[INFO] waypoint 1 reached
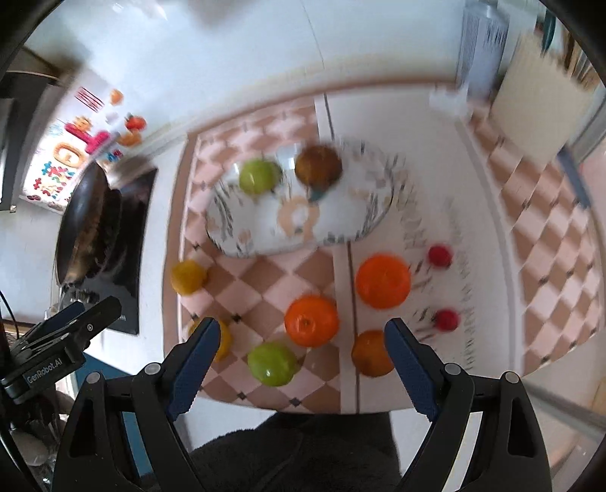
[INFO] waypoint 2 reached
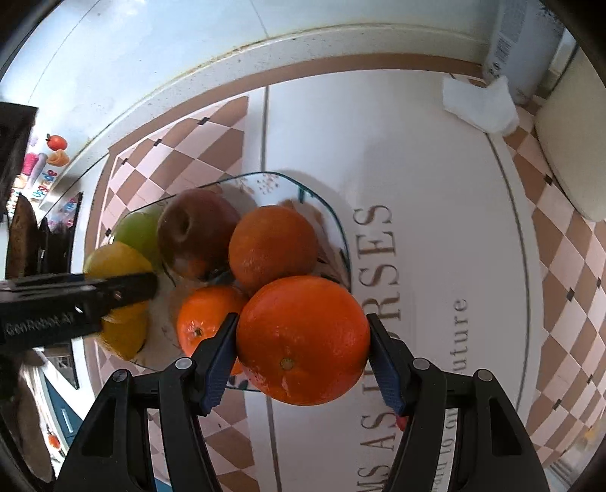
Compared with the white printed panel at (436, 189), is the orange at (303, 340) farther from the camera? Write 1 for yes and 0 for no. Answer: 0
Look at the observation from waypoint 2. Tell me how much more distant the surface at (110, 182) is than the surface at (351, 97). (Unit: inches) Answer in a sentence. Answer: The surface at (110, 182) sits 3.2 inches further back.
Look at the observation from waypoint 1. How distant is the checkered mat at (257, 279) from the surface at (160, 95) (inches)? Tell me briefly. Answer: roughly 17.5 inches
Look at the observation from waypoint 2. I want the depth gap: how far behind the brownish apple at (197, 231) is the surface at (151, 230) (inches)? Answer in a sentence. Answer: That's about 1.5 inches.
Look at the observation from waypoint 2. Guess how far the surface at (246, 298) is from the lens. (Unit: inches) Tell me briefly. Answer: Roughly 5.6 inches.
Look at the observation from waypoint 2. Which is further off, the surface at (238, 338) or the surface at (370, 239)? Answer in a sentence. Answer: The surface at (370, 239) is the farther one.
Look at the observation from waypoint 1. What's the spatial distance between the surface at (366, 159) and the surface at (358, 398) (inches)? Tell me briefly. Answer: Close to 12.5 inches.
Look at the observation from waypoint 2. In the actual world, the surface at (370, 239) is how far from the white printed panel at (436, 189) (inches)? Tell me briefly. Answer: Somewhere around 2.8 inches.
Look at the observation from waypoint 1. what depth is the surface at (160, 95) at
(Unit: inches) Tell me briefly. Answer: 13.4 inches.
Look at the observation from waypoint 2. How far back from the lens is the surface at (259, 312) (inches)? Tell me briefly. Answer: Depth: 3.7 inches.
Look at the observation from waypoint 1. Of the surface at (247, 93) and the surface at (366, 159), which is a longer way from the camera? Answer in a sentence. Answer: I think the surface at (247, 93).
